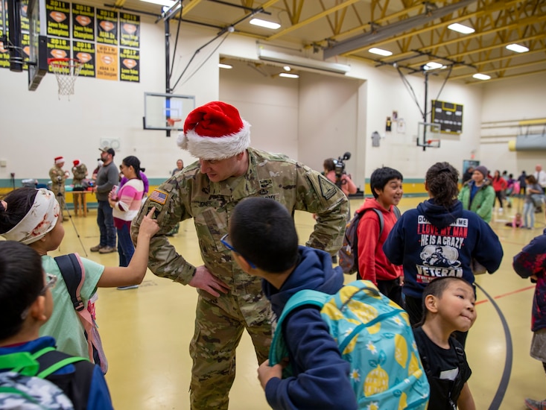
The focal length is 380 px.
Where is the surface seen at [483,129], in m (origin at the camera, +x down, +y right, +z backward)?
(-4.04, 11.24, -20.80)

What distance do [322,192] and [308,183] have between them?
9 cm

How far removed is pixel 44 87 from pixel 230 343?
11256mm

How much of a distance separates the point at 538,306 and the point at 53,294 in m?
2.56

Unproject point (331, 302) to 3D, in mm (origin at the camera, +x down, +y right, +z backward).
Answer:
(252, 150, -1000)

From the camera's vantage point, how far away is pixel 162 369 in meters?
2.93

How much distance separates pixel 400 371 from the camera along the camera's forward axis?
1.02 m

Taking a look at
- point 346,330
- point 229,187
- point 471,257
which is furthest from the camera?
point 471,257

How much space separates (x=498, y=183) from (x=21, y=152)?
554 inches

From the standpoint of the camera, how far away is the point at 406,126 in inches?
697

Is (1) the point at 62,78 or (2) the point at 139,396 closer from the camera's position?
(2) the point at 139,396

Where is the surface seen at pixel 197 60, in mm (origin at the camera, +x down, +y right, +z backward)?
(-4735, -2487, -12515)

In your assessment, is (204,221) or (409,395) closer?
(409,395)

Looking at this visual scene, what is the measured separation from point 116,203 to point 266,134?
1486cm

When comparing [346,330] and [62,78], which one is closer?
[346,330]

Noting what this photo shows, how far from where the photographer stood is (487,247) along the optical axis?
218 cm

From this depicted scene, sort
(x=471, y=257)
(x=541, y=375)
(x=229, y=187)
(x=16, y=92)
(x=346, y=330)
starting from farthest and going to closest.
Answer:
(x=16, y=92) → (x=541, y=375) → (x=471, y=257) → (x=229, y=187) → (x=346, y=330)

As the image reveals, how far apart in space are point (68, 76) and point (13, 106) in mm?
1658

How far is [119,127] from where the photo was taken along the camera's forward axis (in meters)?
11.5

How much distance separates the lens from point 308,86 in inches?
762

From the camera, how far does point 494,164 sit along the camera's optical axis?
20.3 metres

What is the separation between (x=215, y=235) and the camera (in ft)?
6.10

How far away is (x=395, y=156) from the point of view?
17478 mm
